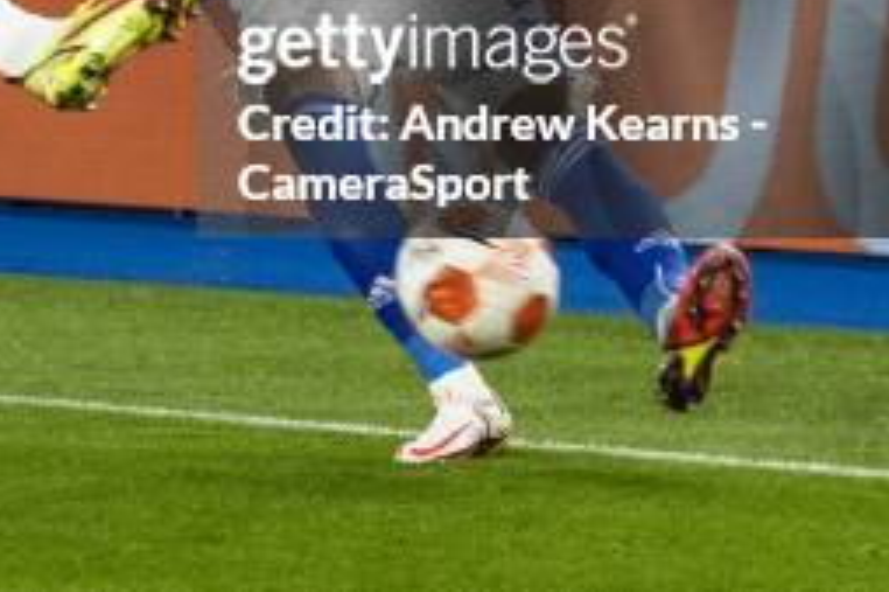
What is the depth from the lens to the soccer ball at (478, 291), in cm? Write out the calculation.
Edge pixels: (399, 297), (558, 297)
Real span across the view ≈ 31.0 cm
Apparent span = 558 − 399 = 159 px
Focal length ≈ 4260 px
Depth = focal length × real span ÷ apparent span = 4260 × 31.0 ÷ 159 = 830.6 cm
